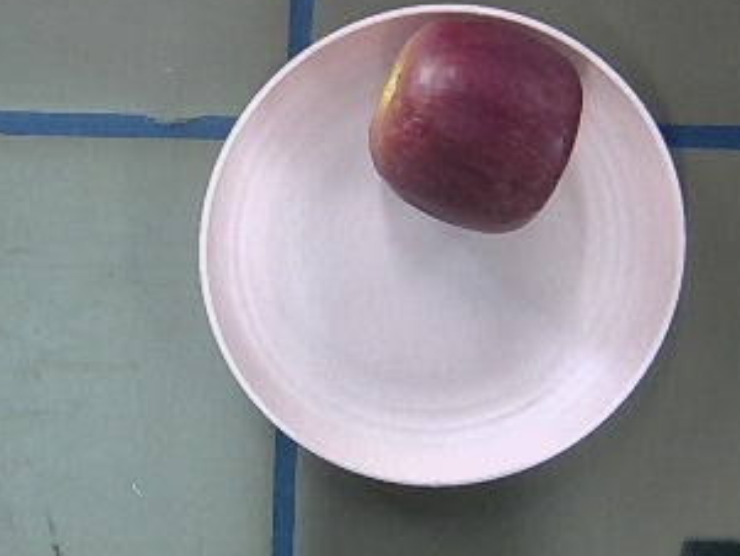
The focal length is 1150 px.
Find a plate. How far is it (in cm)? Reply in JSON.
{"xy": [426, 350], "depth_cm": 49.6}
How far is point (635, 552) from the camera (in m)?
0.52
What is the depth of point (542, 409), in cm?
49.1
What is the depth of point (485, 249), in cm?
49.0
